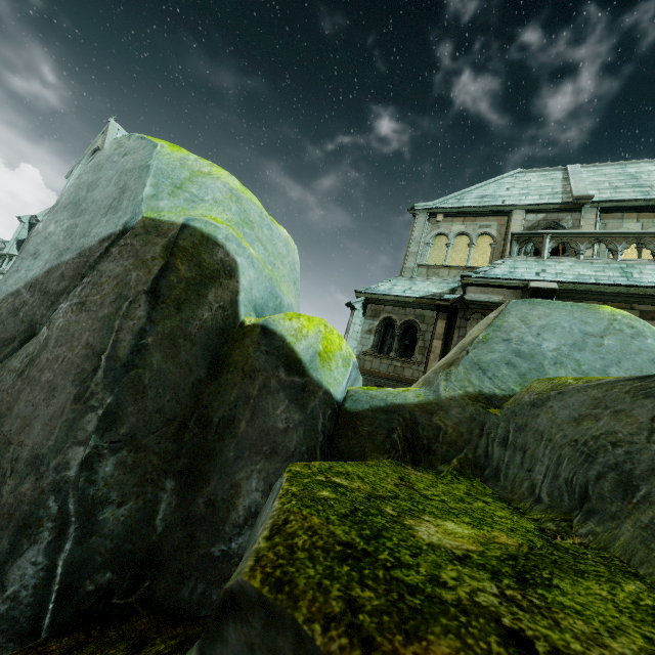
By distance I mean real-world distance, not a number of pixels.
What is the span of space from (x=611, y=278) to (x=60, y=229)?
1274 centimetres

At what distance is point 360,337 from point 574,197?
10.8 meters

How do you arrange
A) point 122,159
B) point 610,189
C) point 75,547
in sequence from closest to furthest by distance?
point 75,547, point 122,159, point 610,189

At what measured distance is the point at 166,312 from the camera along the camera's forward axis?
6.68 feet

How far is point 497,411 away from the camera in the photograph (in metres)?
2.06

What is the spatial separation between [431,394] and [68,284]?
2773 millimetres

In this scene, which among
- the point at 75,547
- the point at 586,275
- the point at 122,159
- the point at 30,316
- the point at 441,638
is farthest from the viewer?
the point at 586,275

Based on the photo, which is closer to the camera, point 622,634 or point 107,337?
point 622,634

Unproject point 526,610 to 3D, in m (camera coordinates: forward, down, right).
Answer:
(0.55, 0.48, 0.33)

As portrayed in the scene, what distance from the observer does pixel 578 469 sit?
1.25 metres

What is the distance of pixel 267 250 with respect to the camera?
3299 millimetres

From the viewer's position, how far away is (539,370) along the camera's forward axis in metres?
2.25

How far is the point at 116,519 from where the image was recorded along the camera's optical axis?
1701 mm

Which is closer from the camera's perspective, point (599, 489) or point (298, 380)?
point (599, 489)

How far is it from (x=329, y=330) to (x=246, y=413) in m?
0.98

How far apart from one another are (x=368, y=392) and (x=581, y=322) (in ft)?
5.39

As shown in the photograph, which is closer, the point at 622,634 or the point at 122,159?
the point at 622,634

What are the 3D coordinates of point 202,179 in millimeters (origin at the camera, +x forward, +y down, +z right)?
(2771, -1251, -1061)

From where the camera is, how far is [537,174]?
19047mm

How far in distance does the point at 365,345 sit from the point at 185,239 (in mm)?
12833

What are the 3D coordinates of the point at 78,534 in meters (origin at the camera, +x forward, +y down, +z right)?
(1.58, 1.00, -1.20)

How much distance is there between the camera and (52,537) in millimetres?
1538

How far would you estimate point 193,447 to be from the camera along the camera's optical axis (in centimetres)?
202
